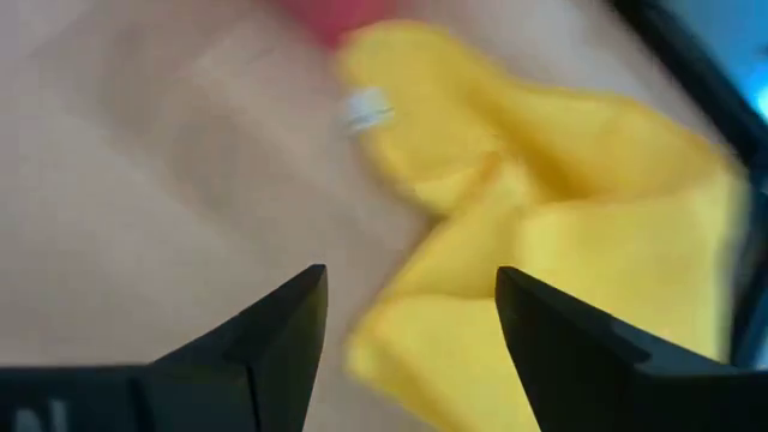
If a printed copy of the photo were rotated by 180 degrees twice, where would the yellow towel seen at column 577, row 192 be, right or left?
=> right
In photo terms, if a rope tied to the yellow towel seen at column 577, row 192 is pulled rightwards, does the yellow towel seen at column 577, row 192 move away from the centre or toward the centre?
=> away from the centre
